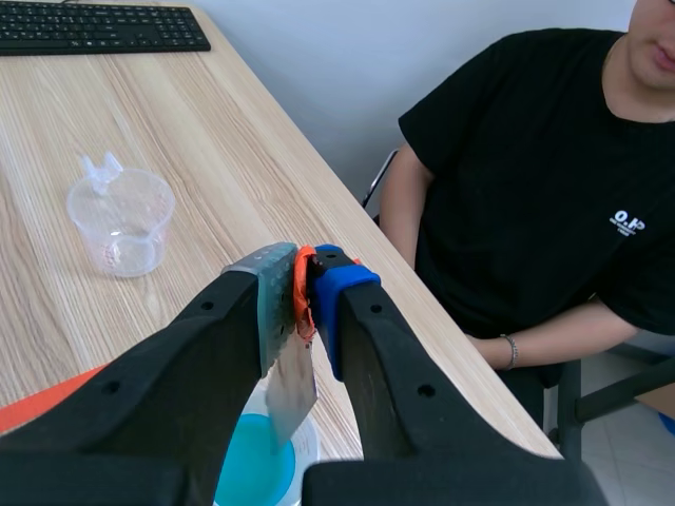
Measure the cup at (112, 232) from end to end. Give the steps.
Actual size ~ 11.1 cm
Endpoints: (97, 267), (140, 170)
Size in the image = sqrt((140 - 97)**2 + (267 - 170)**2) = 106 px
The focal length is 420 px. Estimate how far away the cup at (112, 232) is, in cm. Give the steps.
Distance from the camera = focal length * actual size / size in the image = 420 * 11.1 / 106 = 44.0 cm
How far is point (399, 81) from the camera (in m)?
0.884
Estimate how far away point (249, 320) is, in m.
0.099
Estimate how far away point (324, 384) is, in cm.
43.9
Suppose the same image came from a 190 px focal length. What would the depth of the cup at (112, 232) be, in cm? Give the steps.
Distance from the camera = focal length * actual size / size in the image = 190 * 11.1 / 106 = 19.9 cm
